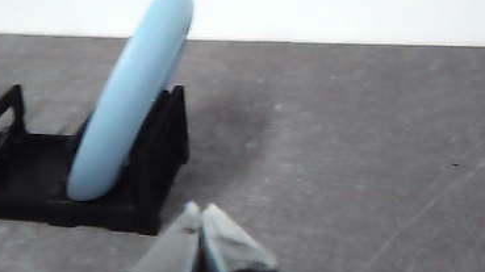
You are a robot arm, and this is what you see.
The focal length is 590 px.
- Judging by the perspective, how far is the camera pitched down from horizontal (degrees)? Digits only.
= 31
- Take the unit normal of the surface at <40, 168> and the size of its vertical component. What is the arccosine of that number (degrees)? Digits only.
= 0
